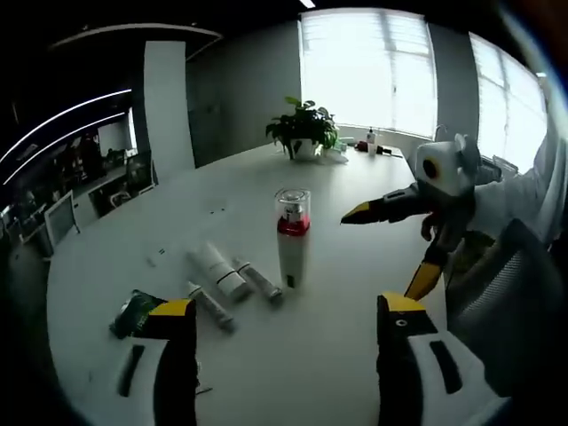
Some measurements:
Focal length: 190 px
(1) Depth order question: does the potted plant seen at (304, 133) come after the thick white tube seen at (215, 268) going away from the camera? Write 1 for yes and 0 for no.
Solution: 1
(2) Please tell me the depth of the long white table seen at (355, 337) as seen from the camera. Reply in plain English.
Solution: In this image, the depth of the long white table seen at (355, 337) is roughly 205 millimeters.
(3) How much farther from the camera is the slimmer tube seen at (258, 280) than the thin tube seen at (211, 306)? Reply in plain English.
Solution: With the thin tube seen at (211, 306) set to zero depth, the slimmer tube seen at (258, 280) sits at 47 millimeters.
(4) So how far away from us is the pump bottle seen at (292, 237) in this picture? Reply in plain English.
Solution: Measured from the camera, the pump bottle seen at (292, 237) is 231 millimeters away.
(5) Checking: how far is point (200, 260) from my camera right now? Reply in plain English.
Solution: Measured from the camera, point (200, 260) is 349 millimeters away.
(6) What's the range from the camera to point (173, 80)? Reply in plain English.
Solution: Along the camera's viewing axis, point (173, 80) is 1888 millimeters out.
